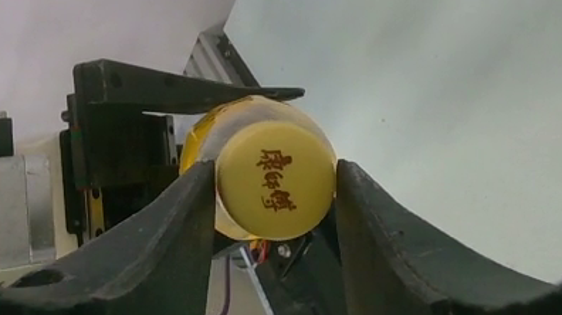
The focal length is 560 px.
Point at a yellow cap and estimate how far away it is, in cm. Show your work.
Location: (276, 168)
Endpoints: (276, 121), (276, 239)
Size in pixels = 239 - 121 = 118 px
Real size ≈ 3.0 cm
Distance = focal length · real size / size in pixels = 560 · 3.0 / 118 = 14.2 cm
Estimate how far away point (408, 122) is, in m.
0.49
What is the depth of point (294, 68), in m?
0.65
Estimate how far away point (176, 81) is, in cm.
29.8
